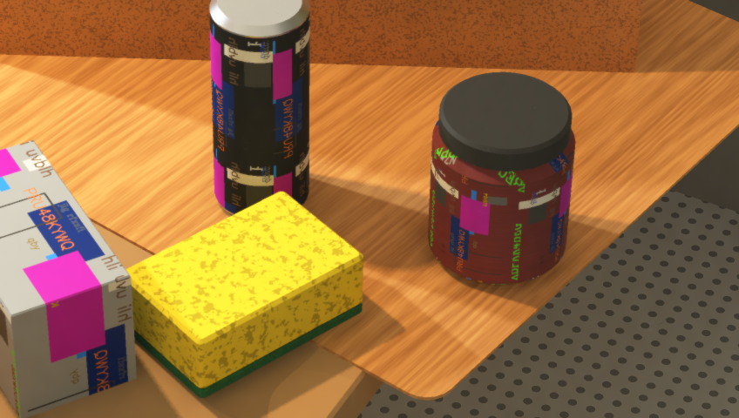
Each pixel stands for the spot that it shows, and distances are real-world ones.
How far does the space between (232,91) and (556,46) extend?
0.806ft

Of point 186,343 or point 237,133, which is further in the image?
point 237,133

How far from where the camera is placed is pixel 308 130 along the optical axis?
1.365m

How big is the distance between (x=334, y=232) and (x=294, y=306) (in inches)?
2.13

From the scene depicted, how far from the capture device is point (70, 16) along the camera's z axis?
4.857 ft

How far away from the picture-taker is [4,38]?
4.895 feet

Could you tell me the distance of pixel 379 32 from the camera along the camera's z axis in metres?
1.483

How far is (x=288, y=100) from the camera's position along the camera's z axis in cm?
133.2

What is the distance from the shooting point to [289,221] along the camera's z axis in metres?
1.324

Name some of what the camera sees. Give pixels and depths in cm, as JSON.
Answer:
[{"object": "sponge", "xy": [244, 293], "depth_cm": 128.0}]

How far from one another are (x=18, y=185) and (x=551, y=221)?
28.1 centimetres

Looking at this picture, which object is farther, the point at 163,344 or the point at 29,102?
the point at 29,102

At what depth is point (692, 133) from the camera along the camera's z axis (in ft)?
4.768

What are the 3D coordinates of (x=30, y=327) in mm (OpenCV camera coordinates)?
(-167, 59, 1231)

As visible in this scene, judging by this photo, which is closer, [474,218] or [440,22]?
[474,218]

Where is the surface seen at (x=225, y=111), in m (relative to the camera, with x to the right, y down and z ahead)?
(-0.077, -0.053, 1.339)

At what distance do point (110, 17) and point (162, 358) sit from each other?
27.1 cm

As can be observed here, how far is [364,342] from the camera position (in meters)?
1.312
